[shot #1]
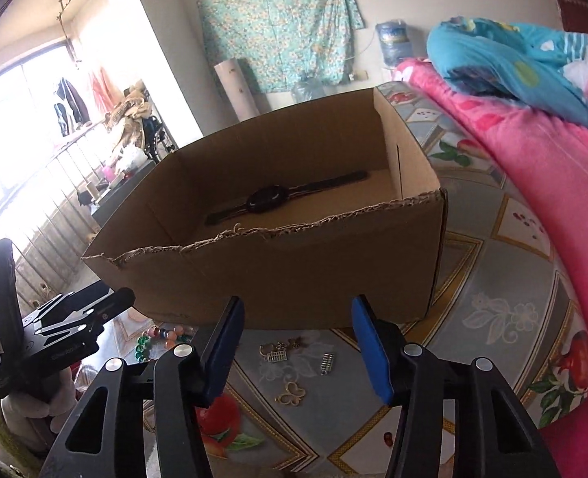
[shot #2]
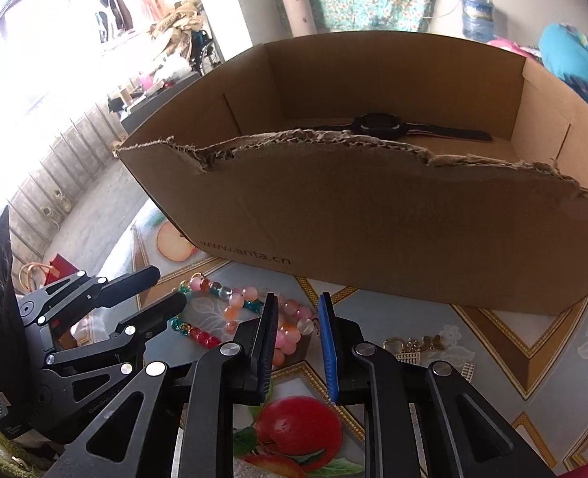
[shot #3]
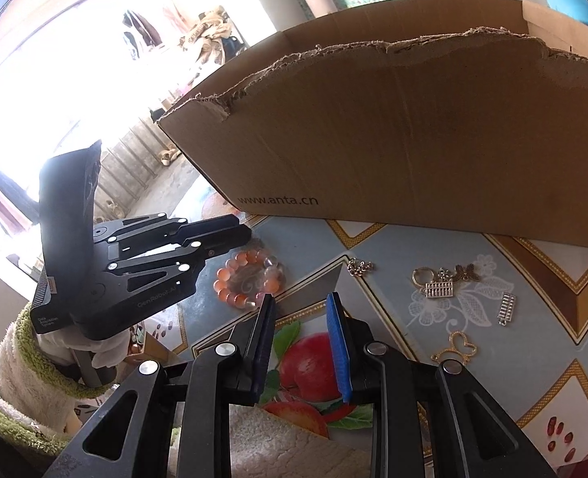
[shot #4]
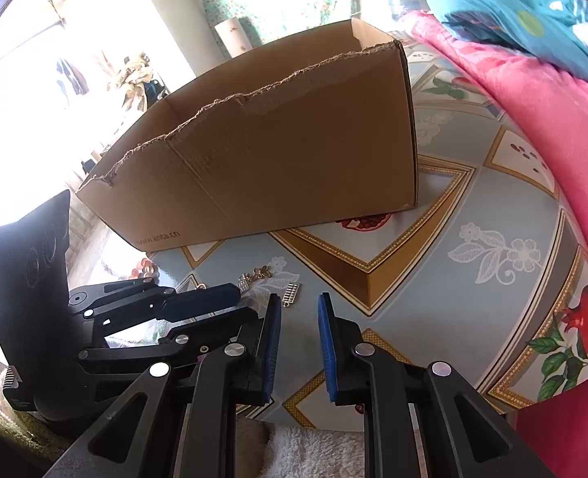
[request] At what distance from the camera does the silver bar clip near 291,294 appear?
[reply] Approx. 155 millimetres
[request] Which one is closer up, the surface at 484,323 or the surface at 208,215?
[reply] The surface at 484,323
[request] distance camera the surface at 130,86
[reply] Approx. 1347 millimetres
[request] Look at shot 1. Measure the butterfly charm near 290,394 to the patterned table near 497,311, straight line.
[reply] Approx. 156 millimetres
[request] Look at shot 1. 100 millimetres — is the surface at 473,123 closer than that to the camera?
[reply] No
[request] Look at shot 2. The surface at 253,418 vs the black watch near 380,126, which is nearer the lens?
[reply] The surface at 253,418
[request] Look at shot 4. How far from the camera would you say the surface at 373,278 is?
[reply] Approx. 142 millimetres
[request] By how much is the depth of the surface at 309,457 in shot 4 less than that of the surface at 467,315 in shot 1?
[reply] 43 millimetres
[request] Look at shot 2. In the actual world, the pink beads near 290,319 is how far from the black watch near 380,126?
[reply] Approx. 212 millimetres
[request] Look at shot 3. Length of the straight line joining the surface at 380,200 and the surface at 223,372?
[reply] Approx. 110 millimetres
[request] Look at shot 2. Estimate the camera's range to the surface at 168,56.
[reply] Approx. 1225 millimetres
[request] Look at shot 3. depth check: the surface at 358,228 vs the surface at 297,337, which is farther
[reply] The surface at 358,228
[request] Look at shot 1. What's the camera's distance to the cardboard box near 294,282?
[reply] Approx. 135 millimetres
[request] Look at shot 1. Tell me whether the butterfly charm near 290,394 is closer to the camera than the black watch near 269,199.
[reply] Yes
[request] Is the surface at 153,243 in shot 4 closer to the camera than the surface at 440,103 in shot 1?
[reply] Yes
